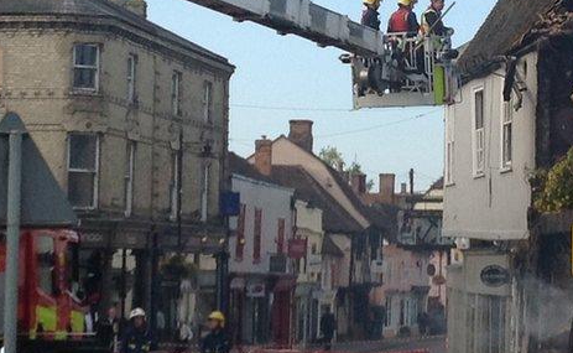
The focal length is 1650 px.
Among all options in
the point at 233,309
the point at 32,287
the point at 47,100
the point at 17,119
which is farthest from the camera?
the point at 233,309

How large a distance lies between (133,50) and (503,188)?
2275 centimetres

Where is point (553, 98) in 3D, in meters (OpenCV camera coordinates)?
(4.67, -1.36, 28.58)

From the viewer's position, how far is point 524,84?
29446 millimetres

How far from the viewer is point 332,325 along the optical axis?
67.7 m

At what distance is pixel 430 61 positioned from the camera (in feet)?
88.3

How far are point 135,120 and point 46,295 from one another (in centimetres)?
3012

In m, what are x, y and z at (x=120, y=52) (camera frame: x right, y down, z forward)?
(-5.11, -3.82, 51.03)

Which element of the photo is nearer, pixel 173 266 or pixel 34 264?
pixel 34 264

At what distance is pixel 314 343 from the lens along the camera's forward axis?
259 ft

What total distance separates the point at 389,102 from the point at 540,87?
357 centimetres

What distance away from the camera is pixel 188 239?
55925mm

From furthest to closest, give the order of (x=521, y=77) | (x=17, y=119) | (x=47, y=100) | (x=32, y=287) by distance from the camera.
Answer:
(x=47, y=100) → (x=521, y=77) → (x=32, y=287) → (x=17, y=119)

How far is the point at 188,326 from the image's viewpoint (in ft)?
152

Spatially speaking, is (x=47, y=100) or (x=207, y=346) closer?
(x=207, y=346)

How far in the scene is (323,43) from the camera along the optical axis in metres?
25.0

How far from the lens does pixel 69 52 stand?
163ft

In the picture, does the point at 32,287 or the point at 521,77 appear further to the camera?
the point at 521,77

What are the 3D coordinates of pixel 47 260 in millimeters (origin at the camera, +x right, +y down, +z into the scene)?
(-3227, 1138, 22434)

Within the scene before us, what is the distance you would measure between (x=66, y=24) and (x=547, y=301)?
2405 cm

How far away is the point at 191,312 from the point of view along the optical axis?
58.5 metres

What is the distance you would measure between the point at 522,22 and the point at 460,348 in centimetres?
1047

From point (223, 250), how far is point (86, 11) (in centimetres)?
1347
